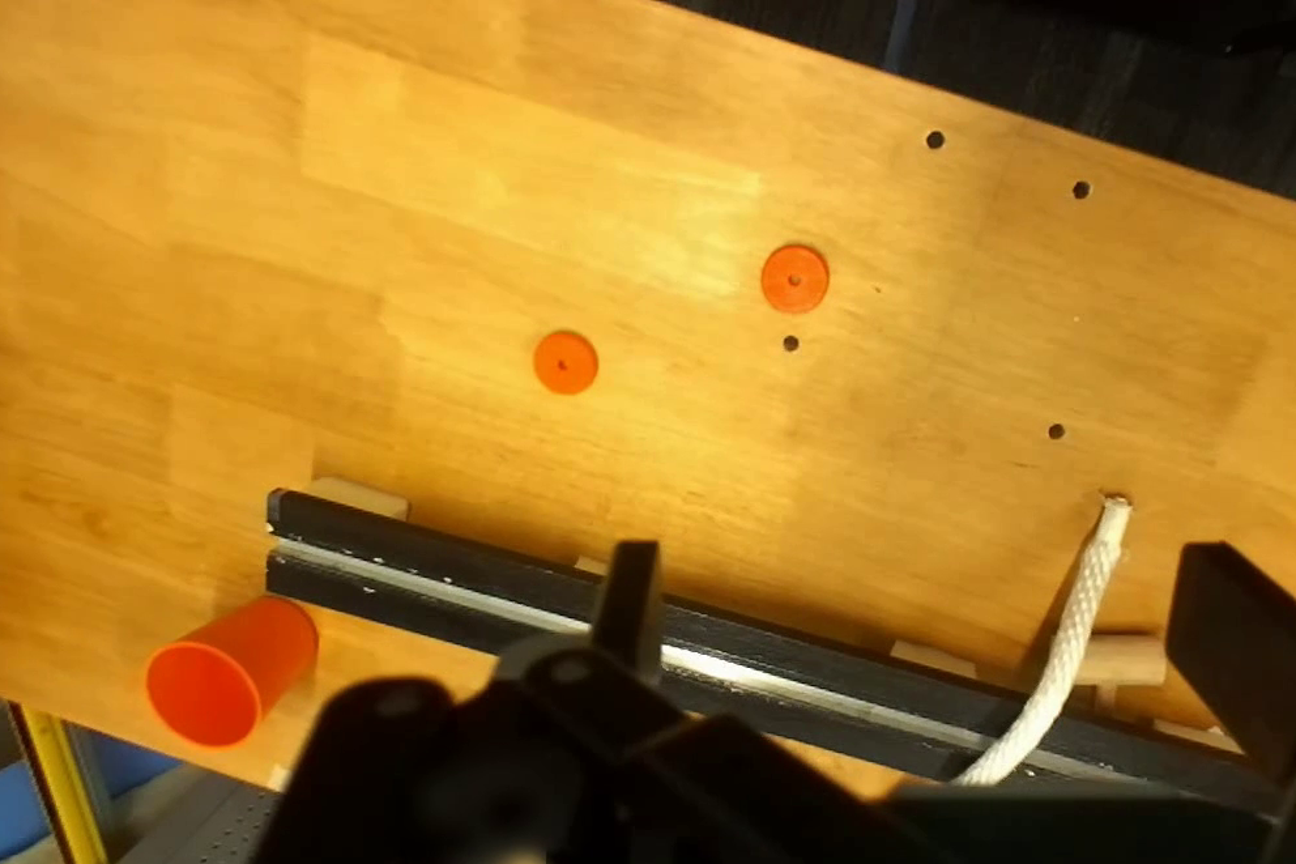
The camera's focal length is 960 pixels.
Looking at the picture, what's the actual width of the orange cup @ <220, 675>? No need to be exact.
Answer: 7 cm
